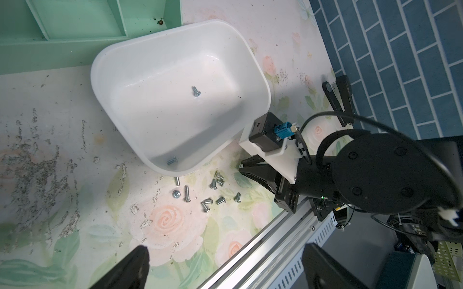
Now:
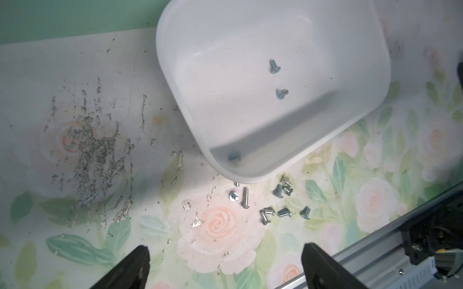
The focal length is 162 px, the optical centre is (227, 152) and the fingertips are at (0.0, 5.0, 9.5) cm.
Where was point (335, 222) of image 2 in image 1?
[261, 201]
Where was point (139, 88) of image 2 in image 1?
[77, 115]
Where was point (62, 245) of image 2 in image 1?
[1, 272]
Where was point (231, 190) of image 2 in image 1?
[174, 190]
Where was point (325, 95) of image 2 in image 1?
[238, 108]
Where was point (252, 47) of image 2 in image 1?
[176, 78]
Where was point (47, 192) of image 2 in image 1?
out of view
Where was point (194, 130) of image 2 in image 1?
[133, 144]
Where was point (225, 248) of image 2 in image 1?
[175, 240]
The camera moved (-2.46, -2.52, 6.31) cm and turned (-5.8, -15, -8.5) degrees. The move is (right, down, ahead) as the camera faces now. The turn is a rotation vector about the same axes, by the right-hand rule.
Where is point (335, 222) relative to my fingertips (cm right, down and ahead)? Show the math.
Same point in image 1: (261, 201)
Lens distortion: small
Corrected for the turn = (261, 201) rotated by (5.8, 15, 8.5) degrees = (300, 195)
Disparity in x = 300 − 335 = -35 px
Pixels from centre = 300 − 227 = 73 px
Depth = (focal length × move right − pixels from centre × move ahead) / disparity = (162 × (-2.46) − 73 × 6.31) / (-35) = (-398.52 − 460.63) / (-35) = -859.15 / (-35) = 24.5 cm
Right of the camera ≈ 16.4 cm
Down from the camera ≈ 9.9 cm
From the fingertips = (right, down, depth) − fingertips = (16.4, 9.9, 24.5) − (0.0, 5.0, 9.5) = (16.4, 4.9, 15.0) cm
Between the fingers? no
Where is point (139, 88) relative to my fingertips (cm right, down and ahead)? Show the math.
Same point in image 1: (77, 115)
Lens distortion: small
Corrected for the turn = (77, 115) rotated by (5.8, 15, 8.5) degrees = (145, 89)
Disparity in x = 145 − 139 = 6 px, too small to triangulate
Depth by eye ≈ 17.9 cm
Right of the camera ≈ -9.7 cm
Down from the camera ≈ -6.7 cm
From the fingertips = (right, down, depth) − fingertips = (-9.7, -6.7, 17.9) − (0.0, 5.0, 9.5) = (-9.7, -11.7, 8.4) cm
Between the fingers? no
